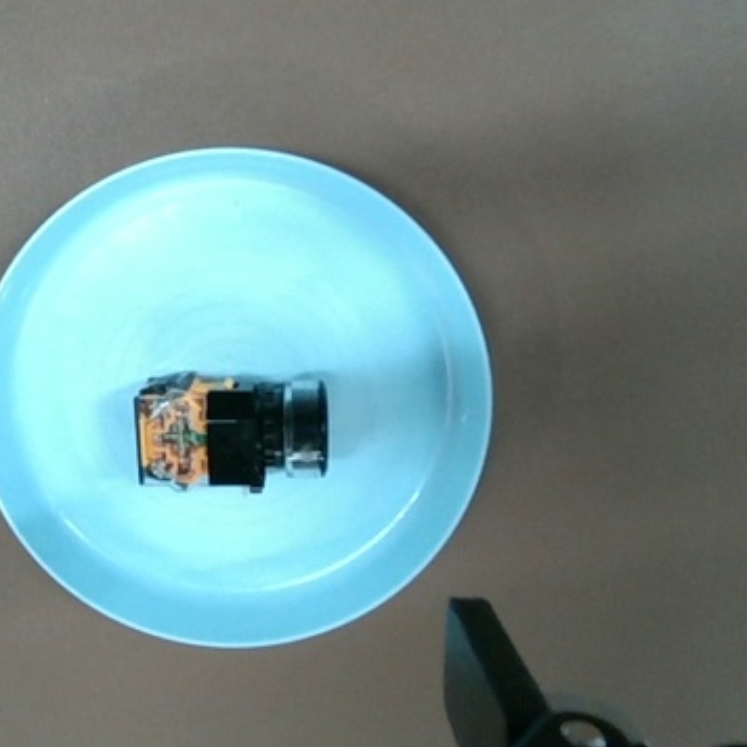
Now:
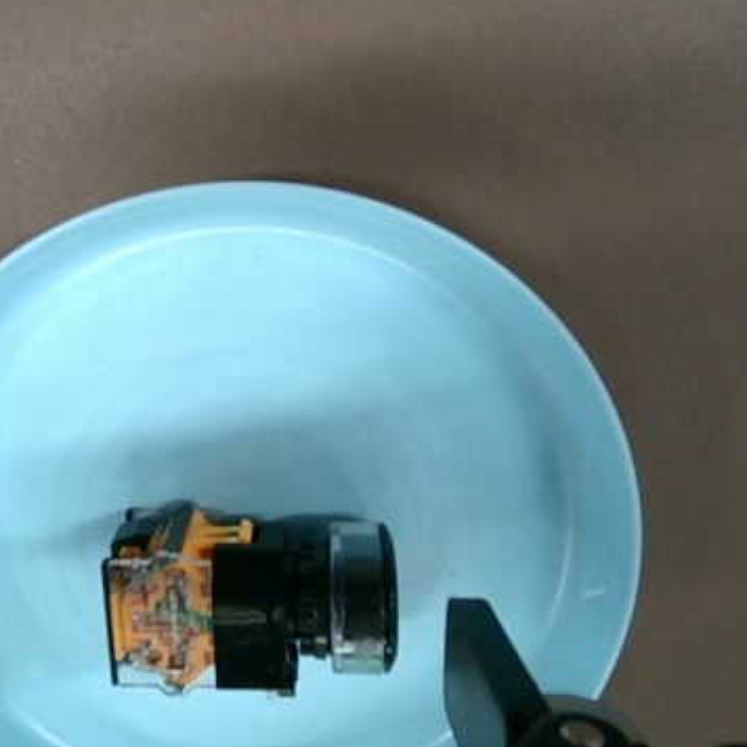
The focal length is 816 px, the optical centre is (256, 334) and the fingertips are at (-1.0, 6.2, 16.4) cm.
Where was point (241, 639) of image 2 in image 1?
[226, 449]
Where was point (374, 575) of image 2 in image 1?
[313, 412]
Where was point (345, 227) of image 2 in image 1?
[293, 179]
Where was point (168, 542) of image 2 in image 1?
[178, 386]
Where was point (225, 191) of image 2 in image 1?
[212, 156]
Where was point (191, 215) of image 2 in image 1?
[189, 173]
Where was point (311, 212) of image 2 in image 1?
[273, 171]
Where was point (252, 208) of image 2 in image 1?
[232, 168]
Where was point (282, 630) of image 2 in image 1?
[252, 447]
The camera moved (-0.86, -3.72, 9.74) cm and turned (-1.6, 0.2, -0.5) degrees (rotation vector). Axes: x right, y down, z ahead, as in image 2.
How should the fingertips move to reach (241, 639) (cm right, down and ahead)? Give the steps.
Match in image 1: (226, 449)
Lens distortion: small
With the camera's turn undone = (226, 449) rotated by (1.6, -0.2, 0.5) degrees = (222, 426)
Shift in y = 426 - 639 = -213 px
Pixels from centre = 426 - 334 = 92 px
Depth = (focal length × move down - pixels from centre × move ahead) / shift = (816 × (-3.72) - 92 × 9.74) / (-213) = (-3035.52 - 896.08) / (-213) = -3931.6 / (-213) = 18.5 cm
Right of the camera = (x - centre x) × depth / focal length = (241 - 256) × 18.5 / 816 = -0.3 cm
Down from the camera = (y - centre y) × depth / focal length = (639 - 334) × 18.5 / 816 = 6.9 cm
Offset = (right, down, depth) - fingertips = (-0.3, 6.9, 18.5) - (-1.0, 6.2, 16.4) = (0.7, 0.7, 2.1) cm
If I closed now, would that point be between the fingertips? no
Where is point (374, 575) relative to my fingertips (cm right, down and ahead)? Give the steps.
Match in image 1: (313, 412)
Lens distortion: small
With the camera's turn undone = (313, 412) rotated by (1.6, -0.2, 0.5) degrees = (309, 390)
Shift in y = 390 - 575 = -185 px
Pixels from centre = 390 - 334 = 56 px
Depth = (focal length × move down - pixels from centre × move ahead) / shift = (816 × (-3.72) - 56 × 9.74) / (-185) = (-3035.52 - 545.44) / (-185) = -3580.96 / (-185) = 19.4 cm
Right of the camera = (x - centre x) × depth / focal length = (374 - 256) × 19.4 / 816 = 2.8 cm
Down from the camera = (y - centre y) × depth / focal length = (575 - 334) × 19.4 / 816 = 5.7 cm
Offset = (right, down, depth) - fingertips = (2.8, 5.7, 19.4) - (-1.0, 6.2, 16.4) = (3.8, -0.5, 3.0) cm
If I closed now, would that point be between the fingertips? no
